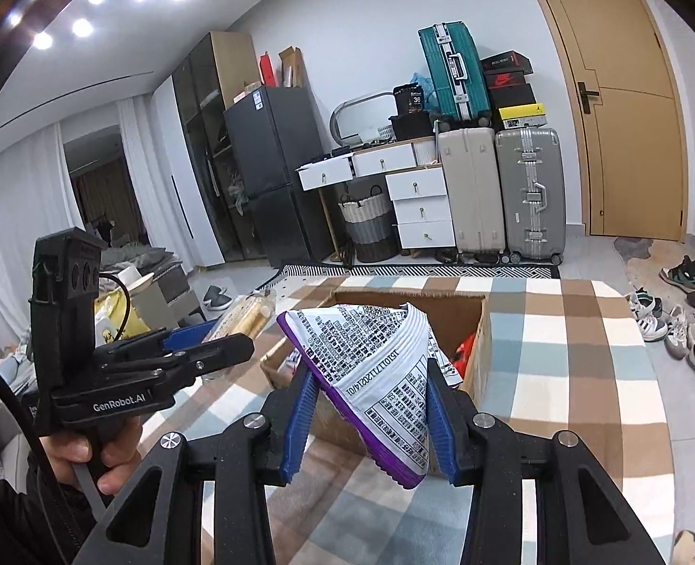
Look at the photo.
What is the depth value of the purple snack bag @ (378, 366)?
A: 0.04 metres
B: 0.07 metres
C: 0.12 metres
C

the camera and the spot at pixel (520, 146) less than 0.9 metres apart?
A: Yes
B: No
B

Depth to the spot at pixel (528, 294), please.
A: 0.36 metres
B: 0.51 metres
B

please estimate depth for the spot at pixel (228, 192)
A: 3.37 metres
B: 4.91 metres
A

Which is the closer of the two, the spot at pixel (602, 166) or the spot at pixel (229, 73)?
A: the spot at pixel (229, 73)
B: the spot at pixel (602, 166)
B

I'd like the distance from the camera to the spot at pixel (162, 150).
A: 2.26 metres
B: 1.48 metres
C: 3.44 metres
C

